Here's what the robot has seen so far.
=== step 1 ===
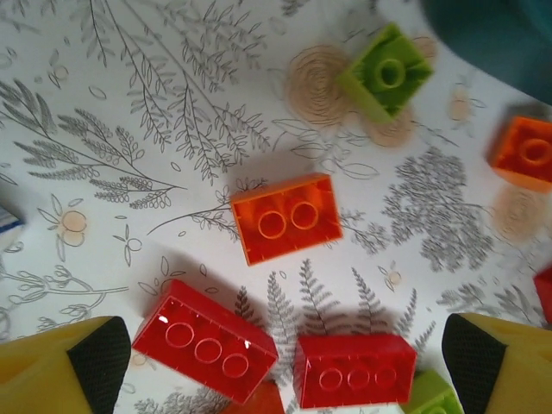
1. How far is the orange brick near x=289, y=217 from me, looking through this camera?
That's 160mm.
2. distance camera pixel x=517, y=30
Approximately 129mm.
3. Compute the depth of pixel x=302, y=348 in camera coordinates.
Looks like 179mm.
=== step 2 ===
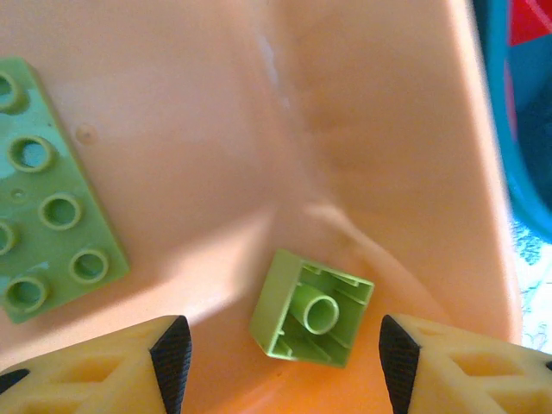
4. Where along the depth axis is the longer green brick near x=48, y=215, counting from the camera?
Approximately 86mm.
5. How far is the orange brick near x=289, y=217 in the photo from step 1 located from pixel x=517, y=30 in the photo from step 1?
It's about 119mm.
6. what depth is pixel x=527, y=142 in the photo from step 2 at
Somewhere near 173mm.
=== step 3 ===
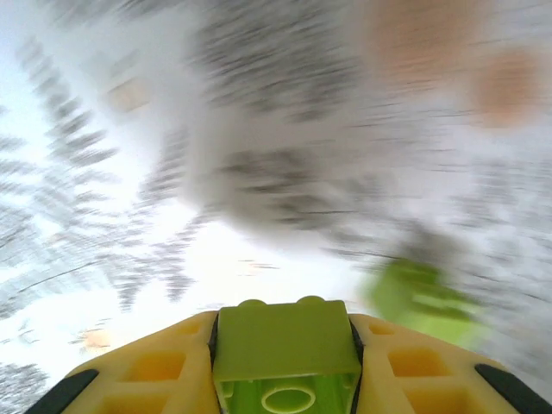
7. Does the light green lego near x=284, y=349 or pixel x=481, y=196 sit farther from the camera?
Pixel x=481, y=196.
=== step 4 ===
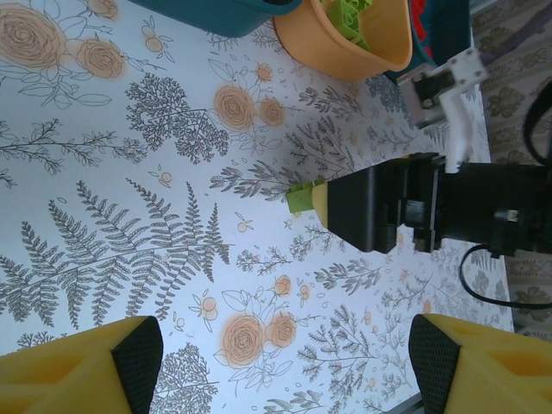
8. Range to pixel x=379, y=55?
Around 397mm.
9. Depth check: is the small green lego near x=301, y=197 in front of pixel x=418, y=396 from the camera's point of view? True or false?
True
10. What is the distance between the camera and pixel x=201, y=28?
Somewhere near 274mm.
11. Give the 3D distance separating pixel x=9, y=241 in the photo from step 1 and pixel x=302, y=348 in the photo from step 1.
Just about 151mm.
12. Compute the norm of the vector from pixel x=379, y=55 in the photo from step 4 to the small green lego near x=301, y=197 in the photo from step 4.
Around 222mm.
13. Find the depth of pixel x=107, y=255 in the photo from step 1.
165mm or so.
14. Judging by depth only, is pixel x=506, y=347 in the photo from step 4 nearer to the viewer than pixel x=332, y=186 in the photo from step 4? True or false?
True
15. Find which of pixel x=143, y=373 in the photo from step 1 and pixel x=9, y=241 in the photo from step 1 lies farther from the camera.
I'd go with pixel x=143, y=373 in the photo from step 1.
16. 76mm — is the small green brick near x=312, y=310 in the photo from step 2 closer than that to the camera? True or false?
False
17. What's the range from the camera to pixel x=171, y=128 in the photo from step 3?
Pixel x=171, y=128 in the photo from step 3 sits about 105mm away.
